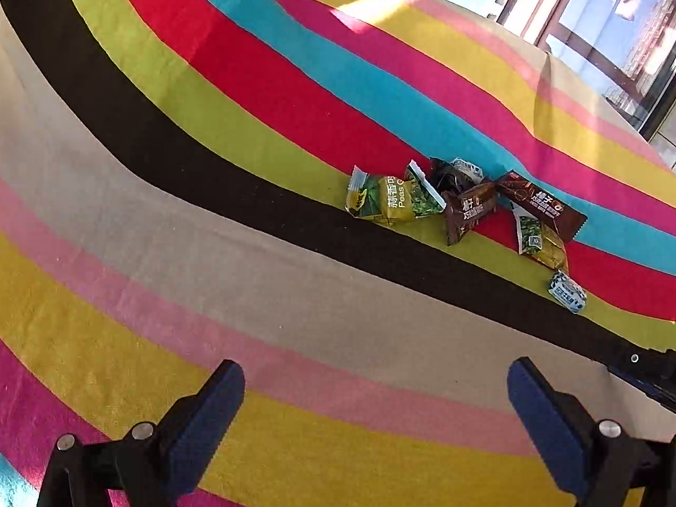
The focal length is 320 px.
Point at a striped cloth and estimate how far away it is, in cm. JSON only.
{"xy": [170, 109], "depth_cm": 16.2}
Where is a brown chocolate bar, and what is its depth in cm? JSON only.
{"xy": [513, 187], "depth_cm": 28.0}
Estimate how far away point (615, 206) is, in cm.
31.9
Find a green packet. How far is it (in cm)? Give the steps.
Location: (385, 198)
Endpoints: (346, 198), (433, 188)
Size in pixels = sqrt((433 - 346)^2 + (198 - 188)^2) = 88 px
True size ≈ 5.7 cm
Depth = focal length * true size / size in pixels = 320 * 5.7 / 88 = 20.7 cm
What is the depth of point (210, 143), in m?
0.184
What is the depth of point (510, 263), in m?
0.241
